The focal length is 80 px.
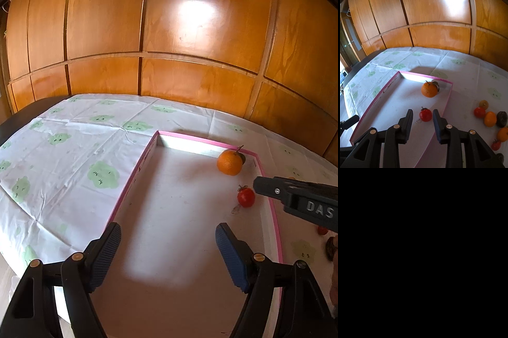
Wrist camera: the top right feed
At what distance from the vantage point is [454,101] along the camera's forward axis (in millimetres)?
194

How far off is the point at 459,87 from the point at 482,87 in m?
0.086

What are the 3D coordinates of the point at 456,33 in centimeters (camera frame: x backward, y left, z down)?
(-31.5, -16.4, -25.3)

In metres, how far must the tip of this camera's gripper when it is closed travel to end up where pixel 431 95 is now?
0.073

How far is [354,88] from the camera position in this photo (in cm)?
32.9

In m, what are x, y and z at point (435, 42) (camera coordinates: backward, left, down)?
(-0.423, -0.066, -0.243)

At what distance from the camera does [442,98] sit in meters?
0.199

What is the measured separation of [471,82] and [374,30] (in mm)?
935

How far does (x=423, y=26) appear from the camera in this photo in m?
0.372

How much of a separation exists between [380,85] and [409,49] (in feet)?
0.989

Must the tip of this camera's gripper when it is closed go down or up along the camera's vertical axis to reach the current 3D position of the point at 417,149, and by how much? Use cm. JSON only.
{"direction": "down", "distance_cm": 8.9}

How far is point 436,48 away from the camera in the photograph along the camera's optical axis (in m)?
0.446

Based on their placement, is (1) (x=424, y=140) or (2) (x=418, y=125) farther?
(2) (x=418, y=125)

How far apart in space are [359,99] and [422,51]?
1.284 ft

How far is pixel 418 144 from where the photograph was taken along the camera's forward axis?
132mm

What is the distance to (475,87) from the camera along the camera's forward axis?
21.2 cm

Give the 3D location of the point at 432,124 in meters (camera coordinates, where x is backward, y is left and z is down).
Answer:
(-0.160, -0.018, 0.089)

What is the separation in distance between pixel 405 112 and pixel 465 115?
0.496 feet

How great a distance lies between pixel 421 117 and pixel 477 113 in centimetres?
13.3

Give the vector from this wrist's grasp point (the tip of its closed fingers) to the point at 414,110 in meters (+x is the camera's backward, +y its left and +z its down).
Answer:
(-0.065, 0.024, 0.019)

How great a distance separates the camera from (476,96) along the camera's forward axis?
19.2 centimetres

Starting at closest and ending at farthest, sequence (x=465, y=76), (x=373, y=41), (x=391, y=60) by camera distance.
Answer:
(x=465, y=76)
(x=391, y=60)
(x=373, y=41)

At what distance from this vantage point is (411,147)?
0.419 feet

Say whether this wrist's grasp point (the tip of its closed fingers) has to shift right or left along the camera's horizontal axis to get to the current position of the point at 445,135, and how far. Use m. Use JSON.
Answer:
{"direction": "right", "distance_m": 0.024}

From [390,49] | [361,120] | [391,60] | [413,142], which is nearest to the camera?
[413,142]

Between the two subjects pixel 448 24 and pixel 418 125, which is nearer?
pixel 418 125

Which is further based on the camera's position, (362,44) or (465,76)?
(362,44)
